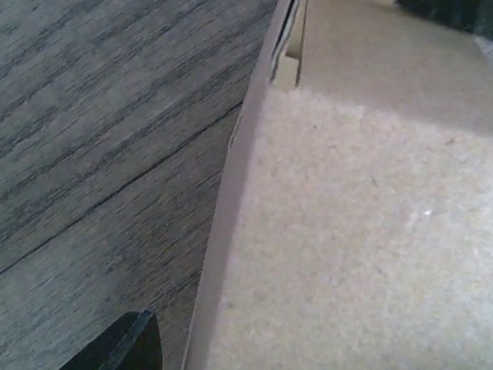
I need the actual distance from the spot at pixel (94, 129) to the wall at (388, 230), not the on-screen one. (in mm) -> 143 mm
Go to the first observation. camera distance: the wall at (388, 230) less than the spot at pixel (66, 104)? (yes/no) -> Yes
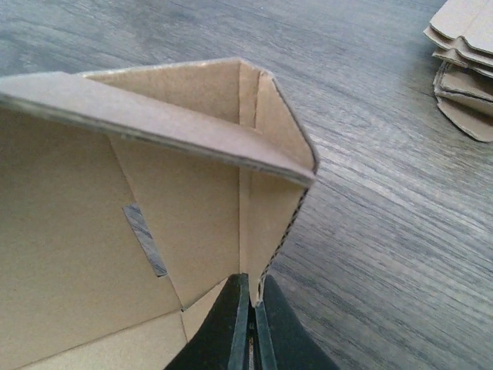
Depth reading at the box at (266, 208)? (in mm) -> 74 mm
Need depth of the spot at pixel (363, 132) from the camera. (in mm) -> 231 mm
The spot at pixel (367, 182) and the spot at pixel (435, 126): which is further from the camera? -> The spot at pixel (435, 126)
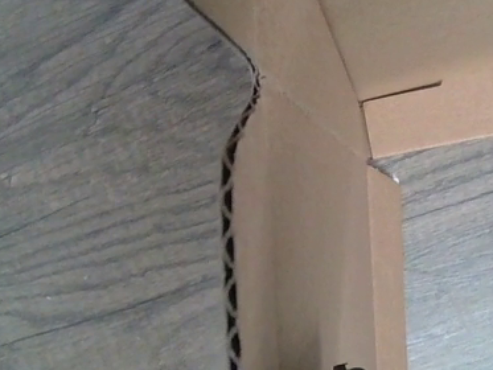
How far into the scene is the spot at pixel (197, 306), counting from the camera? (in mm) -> 288 mm
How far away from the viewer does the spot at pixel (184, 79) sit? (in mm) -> 283 mm
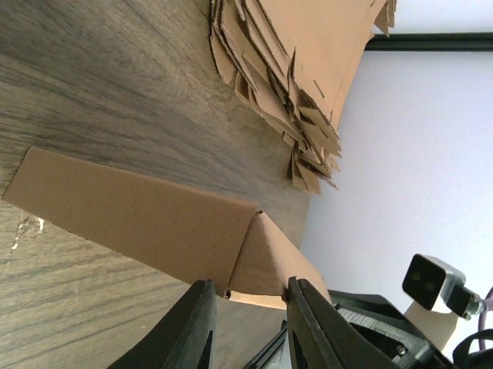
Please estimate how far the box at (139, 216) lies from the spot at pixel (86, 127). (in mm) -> 97 mm
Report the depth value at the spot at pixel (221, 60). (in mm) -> 282 mm
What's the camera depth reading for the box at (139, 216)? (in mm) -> 117 mm
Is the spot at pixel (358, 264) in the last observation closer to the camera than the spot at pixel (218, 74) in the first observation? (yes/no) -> No
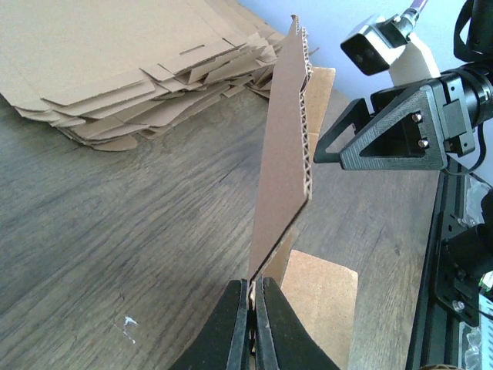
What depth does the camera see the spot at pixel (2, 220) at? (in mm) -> 270 mm
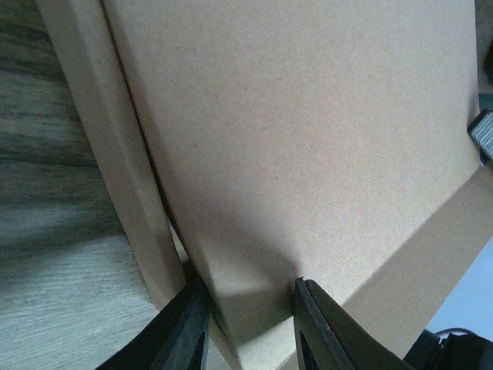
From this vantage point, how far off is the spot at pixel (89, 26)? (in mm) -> 61 mm
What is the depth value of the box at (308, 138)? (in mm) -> 102 mm
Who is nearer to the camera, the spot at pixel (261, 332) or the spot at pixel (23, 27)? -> The spot at pixel (23, 27)
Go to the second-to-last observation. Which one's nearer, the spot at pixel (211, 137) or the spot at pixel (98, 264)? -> The spot at pixel (98, 264)
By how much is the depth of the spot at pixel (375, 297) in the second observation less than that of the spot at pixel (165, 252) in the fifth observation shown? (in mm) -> 150 mm
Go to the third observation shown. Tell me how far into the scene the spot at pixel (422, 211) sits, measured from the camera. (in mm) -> 266 mm
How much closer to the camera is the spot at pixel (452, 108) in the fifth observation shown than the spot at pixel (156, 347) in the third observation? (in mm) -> 67 mm
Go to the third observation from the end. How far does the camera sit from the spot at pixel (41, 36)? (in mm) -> 150 mm
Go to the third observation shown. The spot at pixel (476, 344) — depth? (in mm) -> 264 mm
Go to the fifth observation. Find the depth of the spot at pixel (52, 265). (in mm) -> 264 mm
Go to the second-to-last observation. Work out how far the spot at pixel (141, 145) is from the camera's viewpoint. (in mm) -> 379 mm
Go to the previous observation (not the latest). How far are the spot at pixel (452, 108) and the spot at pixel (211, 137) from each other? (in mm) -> 295 mm
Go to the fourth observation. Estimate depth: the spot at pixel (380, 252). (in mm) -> 698 mm
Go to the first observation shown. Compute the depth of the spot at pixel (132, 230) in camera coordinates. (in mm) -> 175 mm
